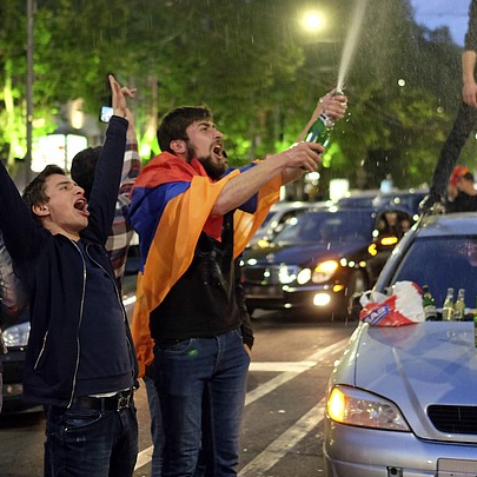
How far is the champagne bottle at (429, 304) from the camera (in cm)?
581.1
